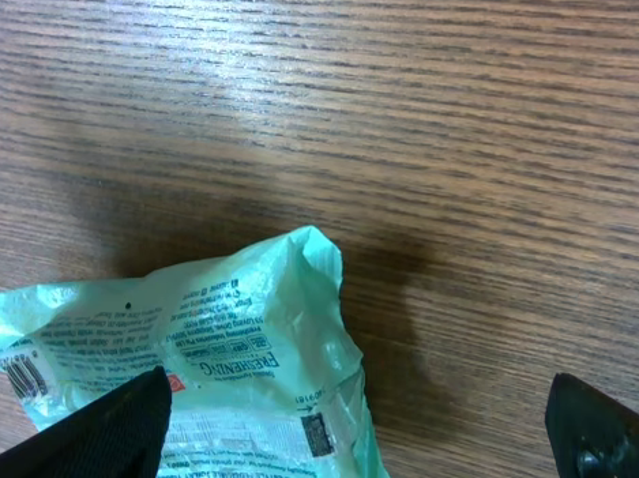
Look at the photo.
Q1. Work out how far left or right the barcode at column 25, row 376 is from the claw. Measure in metres.
A1. 0.084 metres to the left

Q2. Work out how far left or right the packet is from the claw. Measure in metres.
A2. 0.025 metres to the left

Q3. How far is the barcode at column 25, row 376 in front of your fingers, counting only the direction they point, in metres?
A3. 0.013 metres

